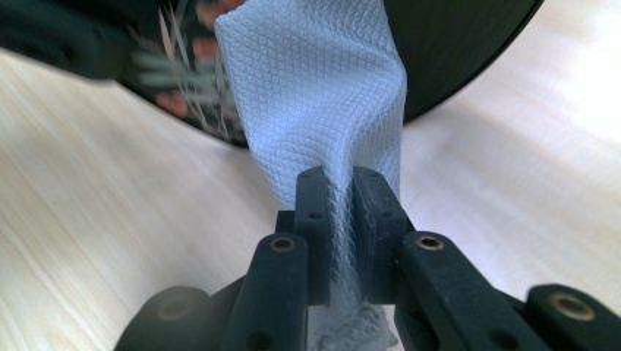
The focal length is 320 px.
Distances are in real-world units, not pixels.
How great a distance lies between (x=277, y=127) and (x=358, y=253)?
0.06 m

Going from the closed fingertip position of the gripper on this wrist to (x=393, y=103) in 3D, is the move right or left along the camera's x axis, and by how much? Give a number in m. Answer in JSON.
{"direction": "right", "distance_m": 0.018}

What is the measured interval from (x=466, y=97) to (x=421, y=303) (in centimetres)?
16.9

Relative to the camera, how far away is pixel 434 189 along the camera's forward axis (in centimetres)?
17.5

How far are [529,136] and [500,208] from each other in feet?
0.16

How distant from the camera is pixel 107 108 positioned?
0.699ft

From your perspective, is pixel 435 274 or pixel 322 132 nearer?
pixel 435 274

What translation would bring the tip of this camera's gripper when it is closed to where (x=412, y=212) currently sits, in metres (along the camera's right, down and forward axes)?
(0.046, 0.014, 0.059)

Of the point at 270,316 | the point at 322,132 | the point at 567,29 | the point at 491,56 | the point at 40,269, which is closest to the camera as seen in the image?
the point at 270,316

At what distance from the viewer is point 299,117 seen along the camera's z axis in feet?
0.37

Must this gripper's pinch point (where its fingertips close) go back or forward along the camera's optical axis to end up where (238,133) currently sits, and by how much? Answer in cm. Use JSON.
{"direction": "forward", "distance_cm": 7.0}

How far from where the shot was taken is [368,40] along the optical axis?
107 mm

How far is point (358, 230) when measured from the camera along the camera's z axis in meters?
0.09

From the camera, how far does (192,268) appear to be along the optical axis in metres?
0.17

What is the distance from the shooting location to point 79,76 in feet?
0.40

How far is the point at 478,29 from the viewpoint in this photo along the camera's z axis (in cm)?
13.9

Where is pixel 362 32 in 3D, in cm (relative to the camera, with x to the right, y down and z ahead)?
(1.7, -4.7, 10.6)

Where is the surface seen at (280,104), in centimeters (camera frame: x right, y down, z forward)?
(-1.1, -2.6, 11.7)

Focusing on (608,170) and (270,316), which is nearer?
(270,316)

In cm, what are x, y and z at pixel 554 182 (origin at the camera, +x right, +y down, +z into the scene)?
(13.3, 0.4, 17.1)

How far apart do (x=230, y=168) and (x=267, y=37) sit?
10.3cm

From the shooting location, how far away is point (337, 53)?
10.6 cm

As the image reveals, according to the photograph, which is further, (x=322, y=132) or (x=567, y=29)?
(x=567, y=29)

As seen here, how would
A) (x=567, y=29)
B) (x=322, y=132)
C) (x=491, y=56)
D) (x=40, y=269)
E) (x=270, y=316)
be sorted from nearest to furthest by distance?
(x=270, y=316)
(x=322, y=132)
(x=491, y=56)
(x=40, y=269)
(x=567, y=29)

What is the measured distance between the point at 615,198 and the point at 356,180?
166 mm

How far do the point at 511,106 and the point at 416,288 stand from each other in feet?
0.57

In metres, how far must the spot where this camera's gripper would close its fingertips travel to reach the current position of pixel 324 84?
0.04
